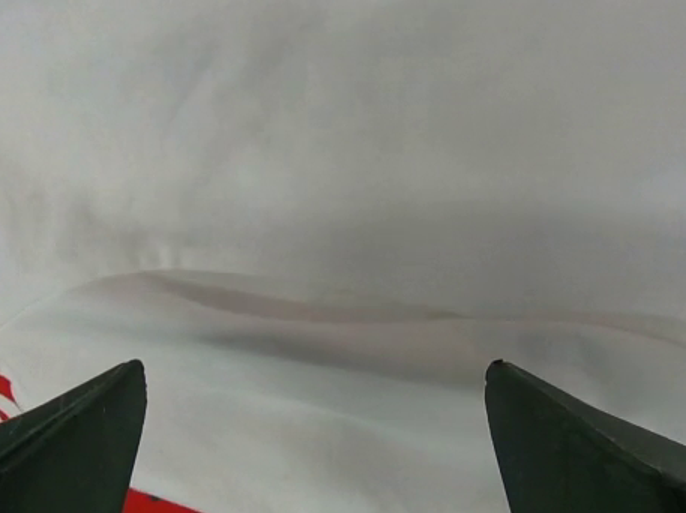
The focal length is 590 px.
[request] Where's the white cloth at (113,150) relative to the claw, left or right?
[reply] left
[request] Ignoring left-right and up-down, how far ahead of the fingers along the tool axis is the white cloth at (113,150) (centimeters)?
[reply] 6.6
